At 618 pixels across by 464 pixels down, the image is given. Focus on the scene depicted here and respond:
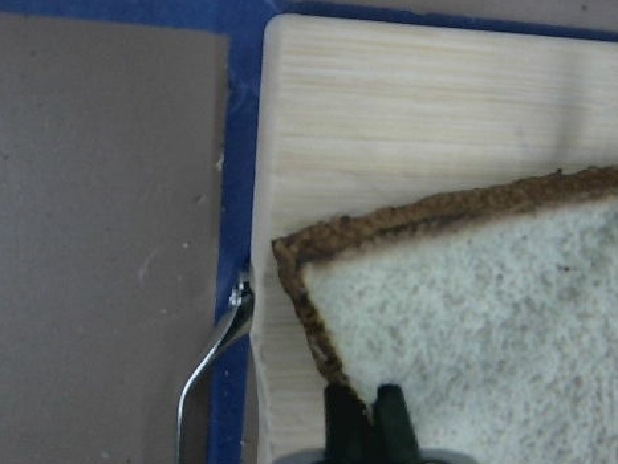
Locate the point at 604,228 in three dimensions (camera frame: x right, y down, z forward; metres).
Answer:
(0.072, -0.001, 0.150)

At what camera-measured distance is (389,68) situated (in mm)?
140

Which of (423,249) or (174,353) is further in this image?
(174,353)

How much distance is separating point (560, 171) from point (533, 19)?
1.60 inches

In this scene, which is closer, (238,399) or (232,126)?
(232,126)

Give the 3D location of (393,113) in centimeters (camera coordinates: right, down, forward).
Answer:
(2.0, -2.8, 14.3)

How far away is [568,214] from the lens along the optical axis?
148 millimetres

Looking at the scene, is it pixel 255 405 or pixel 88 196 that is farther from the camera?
pixel 255 405

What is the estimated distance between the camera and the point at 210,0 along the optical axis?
0.466ft

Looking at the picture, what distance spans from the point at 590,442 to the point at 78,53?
6.31 inches

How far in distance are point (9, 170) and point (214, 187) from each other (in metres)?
0.05

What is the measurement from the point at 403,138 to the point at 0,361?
0.12 metres

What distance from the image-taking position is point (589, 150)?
0.516 ft

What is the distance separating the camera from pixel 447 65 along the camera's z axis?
0.14 meters

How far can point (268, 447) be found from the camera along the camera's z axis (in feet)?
0.55

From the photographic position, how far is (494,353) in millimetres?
152

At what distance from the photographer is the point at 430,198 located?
0.15 metres

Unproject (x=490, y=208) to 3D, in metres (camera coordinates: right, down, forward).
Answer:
(0.043, -0.006, 0.146)

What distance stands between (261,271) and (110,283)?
0.04 meters

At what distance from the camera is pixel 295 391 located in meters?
0.16

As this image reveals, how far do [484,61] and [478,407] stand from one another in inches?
3.31
